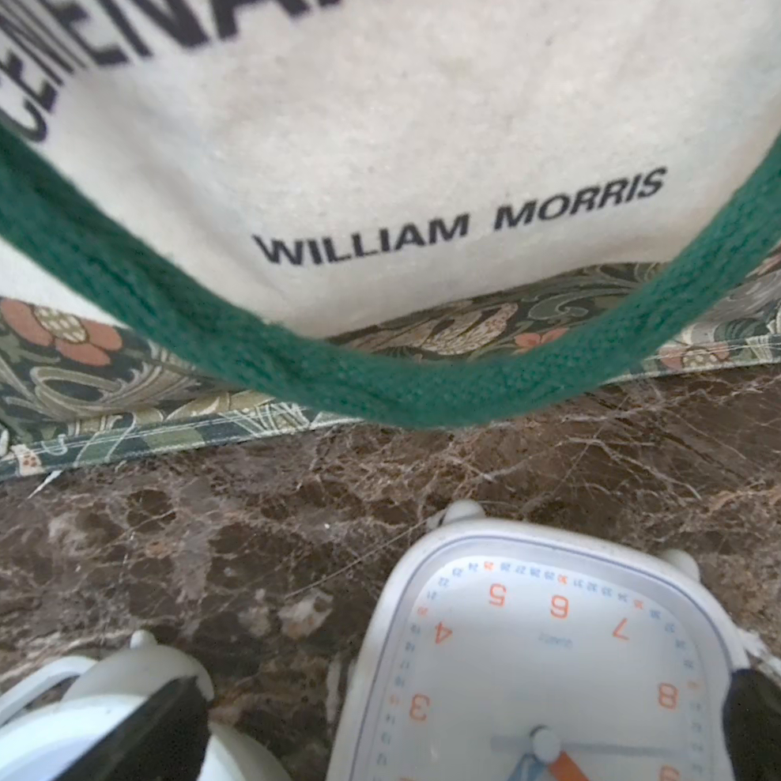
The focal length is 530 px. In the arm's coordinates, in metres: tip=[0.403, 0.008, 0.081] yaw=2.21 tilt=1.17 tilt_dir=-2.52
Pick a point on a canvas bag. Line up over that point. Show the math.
Canvas bag: pixel (364, 133)
Going straight down, the gripper lands at: (461, 739)
Error right in the image ≈ -0.022 m
Error up in the image ≈ 0.078 m
Image right, in the arm's axes = (cos(yaw), sin(yaw)) = (cos(2.21), sin(2.21)) = (-0.597, 0.803)
Image up, in the arm's axes = (-sin(yaw), cos(yaw)) = (-0.803, -0.597)
Move = error right × image right + error up × image up = -0.022 × (-0.597, 0.803) + 0.078 × (-0.803, -0.597) = (-0.050, -0.064) m
New position = tip + move = (0.403, 0.008) + (-0.050, -0.064) = (0.353, -0.056) m
Length of the move = √((-0.050)² + (-0.064)²) = 0.081 m
Lined up before the move (within 0.02 m)? 0.081 ≥ 0.02, so no
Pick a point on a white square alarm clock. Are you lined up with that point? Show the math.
White square alarm clock: pixel (537, 692)
Going straight down, the gripper lands at: (461, 739)
Error right in the image ≈ 0.017 m
Error up in the image ≈ 0.010 m
Image right, in the arm's axes = (cos(yaw), sin(yaw)) = (cos(2.21), sin(2.21)) = (-0.597, 0.803)
Image up, in the arm's axes = (-sin(yaw), cos(yaw)) = (-0.803, -0.597)
Move = error right × image right + error up × image up = 0.017 × (-0.597, 0.803) + 0.010 × (-0.803, -0.597) = (-0.018, 0.008) m
New position = tip + move = (0.403, 0.008) + (-0.018, 0.008) = (0.385, 0.016) m
Length of the move = √((-0.018)² + 0.008²) = 0.01970 m
Lined up (within 0.02 m)? 0.01970 < 0.02, so yes
